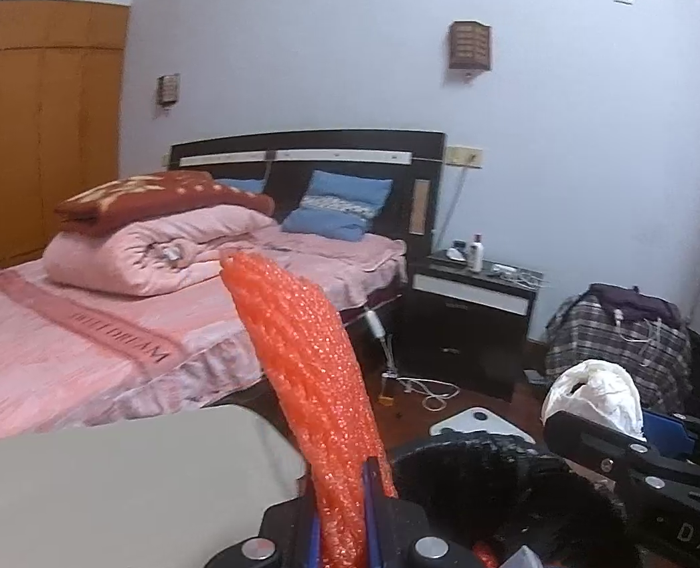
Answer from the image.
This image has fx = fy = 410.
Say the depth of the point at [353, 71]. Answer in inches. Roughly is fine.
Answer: approx. 76 in
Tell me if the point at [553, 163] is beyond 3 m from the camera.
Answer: no
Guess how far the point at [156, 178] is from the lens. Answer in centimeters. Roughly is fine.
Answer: approx. 135 cm
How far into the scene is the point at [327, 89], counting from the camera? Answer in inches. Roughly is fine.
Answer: approx. 79 in
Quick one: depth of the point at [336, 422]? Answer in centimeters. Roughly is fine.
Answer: approx. 11 cm
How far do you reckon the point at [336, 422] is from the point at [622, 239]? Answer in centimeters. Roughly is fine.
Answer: approx. 182 cm
